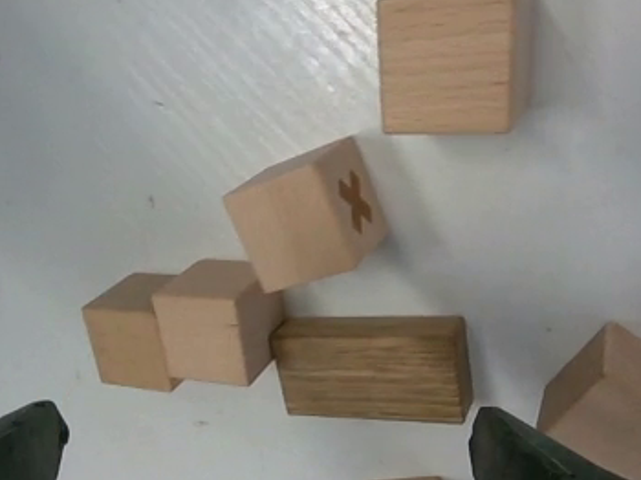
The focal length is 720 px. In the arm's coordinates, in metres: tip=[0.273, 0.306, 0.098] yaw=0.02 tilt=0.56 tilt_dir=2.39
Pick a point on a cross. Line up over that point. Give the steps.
Cross: at (308, 215)
Where the gripper would land: (390, 267)
Error right in the picture ≈ -0.015 m
Error up in the picture ≈ 0.024 m
Picture right, in the arm's axes = (cos(yaw), sin(yaw)) = (cos(0.02), sin(0.02)) = (1.000, 0.020)
Picture up, in the arm's axes = (-sin(yaw), cos(yaw)) = (-0.020, 1.000)
Move = error right · picture right + error up · picture up = -0.015 · (1.000, 0.020) + 0.024 · (-0.020, 1.000) = (-0.015, 0.024) m
New position = tip + move = (0.273, 0.306) + (-0.015, 0.024) = (0.258, 0.330) m
Distance to move = √((-0.015)² + 0.024²) = 0.028 m
Lined up before moving (within 0.02 m)? 0.028 ≥ 0.02, so no
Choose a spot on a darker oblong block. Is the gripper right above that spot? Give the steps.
Darker oblong block: at (372, 369)
Where the gripper would land: (390, 267)
Error right in the picture ≈ 0.000 m
Error up in the picture ≈ -0.028 m
Picture right, in the arm's axes = (cos(yaw), sin(yaw)) = (cos(0.02), sin(0.02)) = (1.000, 0.020)
Picture up, in the arm's axes = (-sin(yaw), cos(yaw)) = (-0.020, 1.000)
Move = error right · picture right + error up · picture up = 0.000 · (1.000, 0.020) + (-0.028) · (-0.020, 1.000) = (0.001, -0.028) m
New position = tip + move = (0.273, 0.306) + (0.001, -0.028) = (0.274, 0.278) m
Distance to move = √(0.001² + (-0.028)²) = 0.028 m
Lined up (within 0.02 m)? 0.028 ≥ 0.02, so no
